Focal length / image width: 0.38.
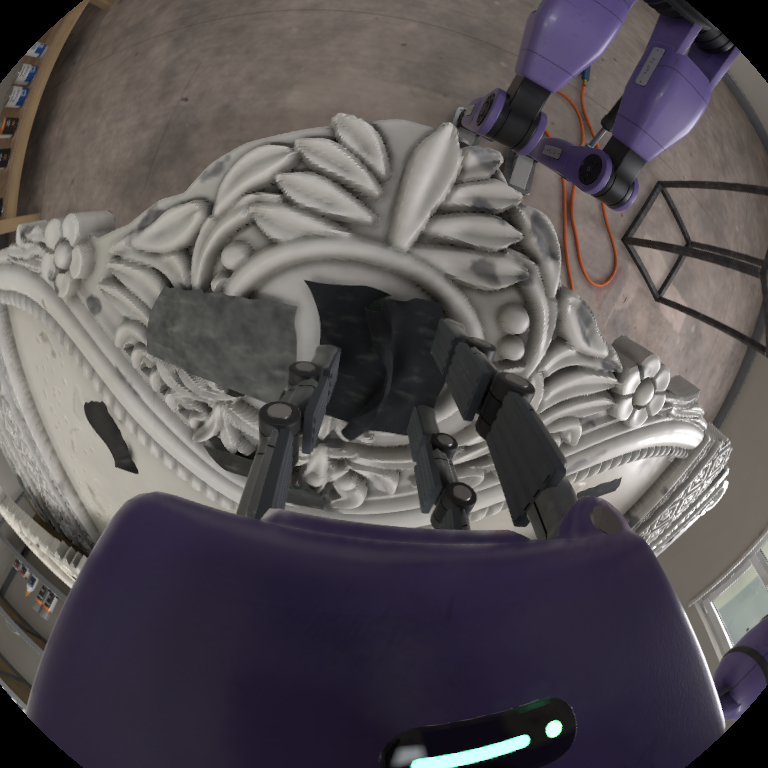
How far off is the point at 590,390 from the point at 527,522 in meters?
0.189

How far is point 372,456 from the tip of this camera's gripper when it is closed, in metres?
0.090

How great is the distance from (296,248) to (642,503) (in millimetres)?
546

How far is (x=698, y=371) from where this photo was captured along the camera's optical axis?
3.338ft

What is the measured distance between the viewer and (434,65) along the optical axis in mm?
511

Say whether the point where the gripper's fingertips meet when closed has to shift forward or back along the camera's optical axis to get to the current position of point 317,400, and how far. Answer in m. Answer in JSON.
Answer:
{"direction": "back", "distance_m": 0.040}

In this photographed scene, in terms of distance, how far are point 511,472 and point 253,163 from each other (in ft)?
0.634

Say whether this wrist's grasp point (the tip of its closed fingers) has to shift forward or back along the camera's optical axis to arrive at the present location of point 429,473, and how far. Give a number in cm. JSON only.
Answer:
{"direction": "back", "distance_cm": 2.1}

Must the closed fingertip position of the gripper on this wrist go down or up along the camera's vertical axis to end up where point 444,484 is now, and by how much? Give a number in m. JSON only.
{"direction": "down", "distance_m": 0.043}

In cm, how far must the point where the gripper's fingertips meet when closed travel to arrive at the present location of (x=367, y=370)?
3.7

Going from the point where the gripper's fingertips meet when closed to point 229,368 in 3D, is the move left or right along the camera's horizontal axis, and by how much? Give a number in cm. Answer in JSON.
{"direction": "left", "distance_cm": 10.2}

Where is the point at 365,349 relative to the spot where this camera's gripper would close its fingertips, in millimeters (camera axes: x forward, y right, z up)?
(28, -10, 23)

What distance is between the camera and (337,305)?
0.164 meters

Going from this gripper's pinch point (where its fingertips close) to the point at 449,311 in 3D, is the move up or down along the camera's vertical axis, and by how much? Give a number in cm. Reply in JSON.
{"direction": "up", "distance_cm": 4.6}

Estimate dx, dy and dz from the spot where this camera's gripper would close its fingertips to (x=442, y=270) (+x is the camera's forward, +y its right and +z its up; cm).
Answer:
(1.0, 3.5, 6.7)

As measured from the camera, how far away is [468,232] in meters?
0.148

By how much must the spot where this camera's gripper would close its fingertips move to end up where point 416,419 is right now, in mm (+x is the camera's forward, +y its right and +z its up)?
(17, 20, -17)

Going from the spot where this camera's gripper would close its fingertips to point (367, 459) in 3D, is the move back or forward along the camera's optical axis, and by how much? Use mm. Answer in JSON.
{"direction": "forward", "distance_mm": 71}

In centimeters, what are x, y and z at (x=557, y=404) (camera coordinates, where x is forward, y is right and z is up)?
(20.3, 13.6, -1.6)

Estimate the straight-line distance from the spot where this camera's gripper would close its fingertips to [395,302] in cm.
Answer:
4.9
